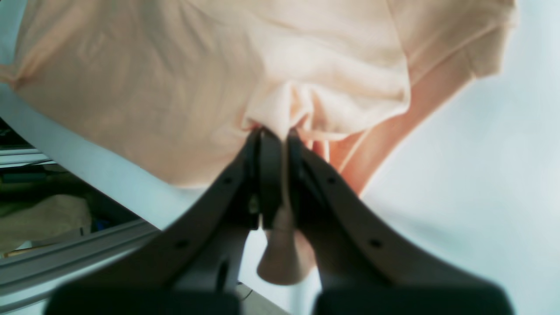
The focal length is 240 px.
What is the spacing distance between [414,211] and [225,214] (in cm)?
11.4

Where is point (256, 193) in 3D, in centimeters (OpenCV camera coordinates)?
(-1.0, 1.4, 9.6)

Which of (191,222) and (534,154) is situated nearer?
(191,222)

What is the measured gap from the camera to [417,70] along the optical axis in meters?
0.12

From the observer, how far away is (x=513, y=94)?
11.2cm

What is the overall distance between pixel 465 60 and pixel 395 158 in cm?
5.7

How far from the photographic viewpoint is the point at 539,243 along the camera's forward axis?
4.32 inches

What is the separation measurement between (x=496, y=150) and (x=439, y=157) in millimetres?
24

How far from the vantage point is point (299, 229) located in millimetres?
99

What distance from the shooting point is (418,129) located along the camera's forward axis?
12.8 cm

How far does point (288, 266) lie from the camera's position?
99 mm

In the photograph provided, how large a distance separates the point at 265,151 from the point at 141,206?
8.27 inches

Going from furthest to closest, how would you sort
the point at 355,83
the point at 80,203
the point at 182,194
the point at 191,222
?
1. the point at 80,203
2. the point at 182,194
3. the point at 355,83
4. the point at 191,222

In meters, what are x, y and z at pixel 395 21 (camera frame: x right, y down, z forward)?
(0.060, -0.072, 0.125)

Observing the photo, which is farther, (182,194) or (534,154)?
(182,194)

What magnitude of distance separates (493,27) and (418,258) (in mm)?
124

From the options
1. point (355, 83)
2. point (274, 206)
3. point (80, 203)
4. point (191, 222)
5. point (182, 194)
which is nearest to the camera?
point (191, 222)

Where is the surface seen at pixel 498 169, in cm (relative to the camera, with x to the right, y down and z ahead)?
(10.7, 0.6, 11.6)

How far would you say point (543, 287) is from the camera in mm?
110

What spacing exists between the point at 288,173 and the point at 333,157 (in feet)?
0.17

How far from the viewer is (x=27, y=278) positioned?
21.4 cm

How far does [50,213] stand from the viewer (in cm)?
83.4

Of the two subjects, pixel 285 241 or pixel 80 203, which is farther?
pixel 80 203
